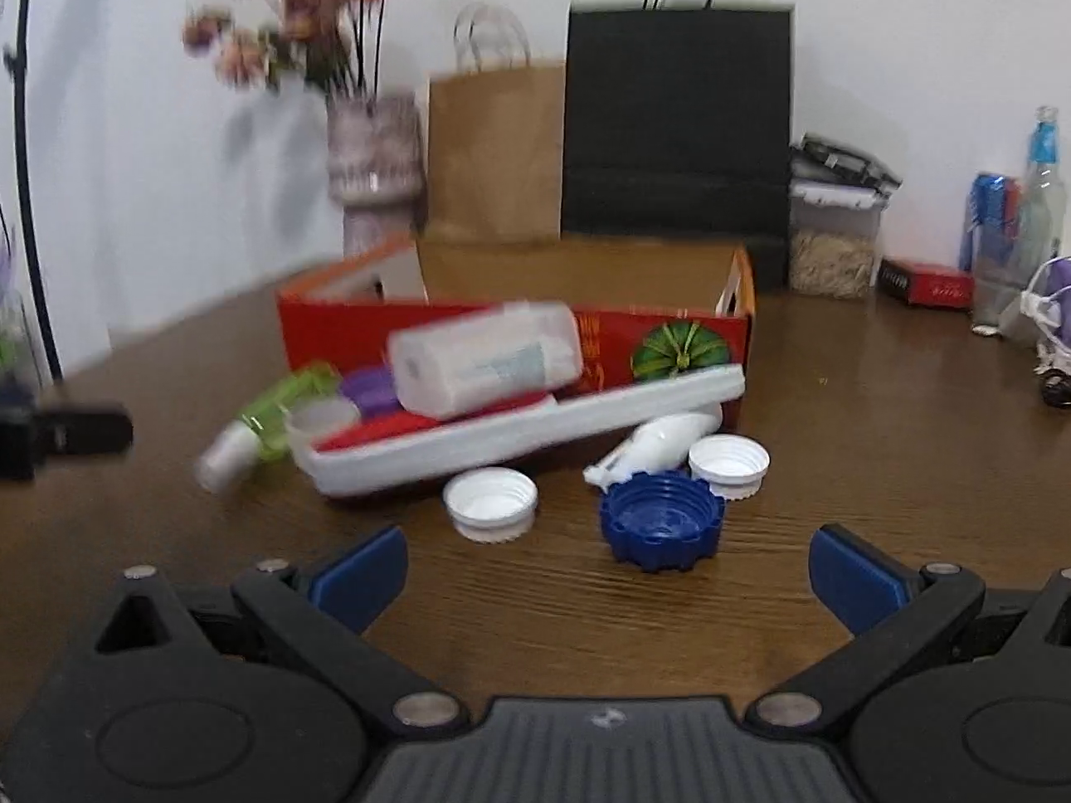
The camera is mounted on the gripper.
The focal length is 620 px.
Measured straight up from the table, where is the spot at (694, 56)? approx. 256mm
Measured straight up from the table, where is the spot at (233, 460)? approx. 19mm
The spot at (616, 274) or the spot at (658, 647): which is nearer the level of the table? the spot at (658, 647)
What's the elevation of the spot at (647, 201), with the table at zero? approx. 92mm
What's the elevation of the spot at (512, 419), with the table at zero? approx. 39mm
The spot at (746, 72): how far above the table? approx. 241mm
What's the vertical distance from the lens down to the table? approx. 173mm
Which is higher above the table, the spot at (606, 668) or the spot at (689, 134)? the spot at (689, 134)
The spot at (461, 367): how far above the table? approx. 66mm
